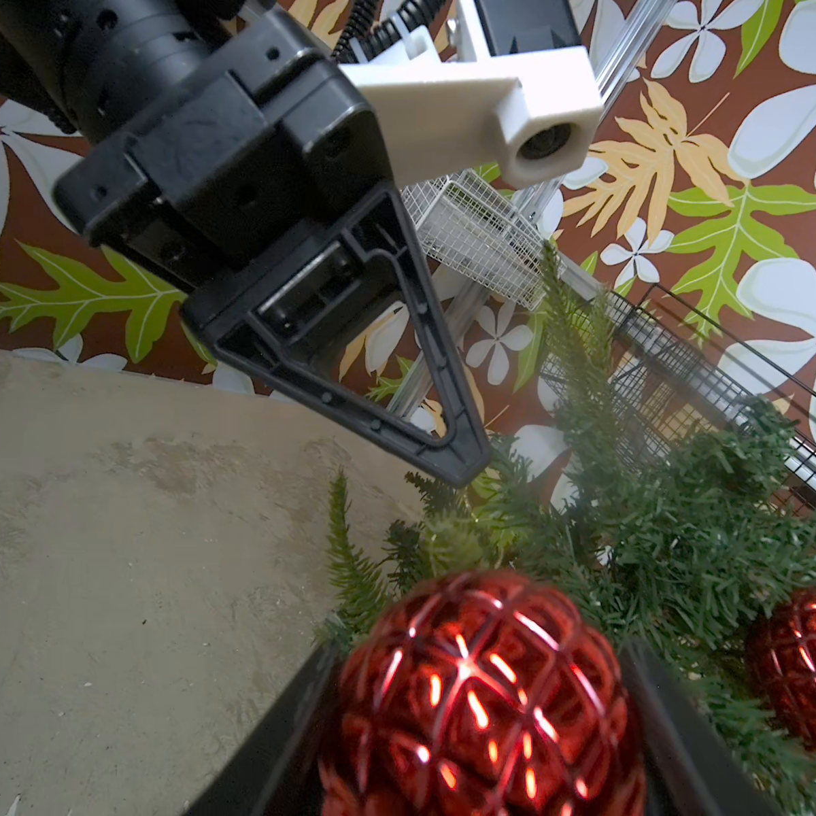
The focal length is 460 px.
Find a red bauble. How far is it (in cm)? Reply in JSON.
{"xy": [486, 718], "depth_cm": 6.3}
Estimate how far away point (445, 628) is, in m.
0.071
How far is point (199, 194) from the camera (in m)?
0.099
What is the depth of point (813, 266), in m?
0.510
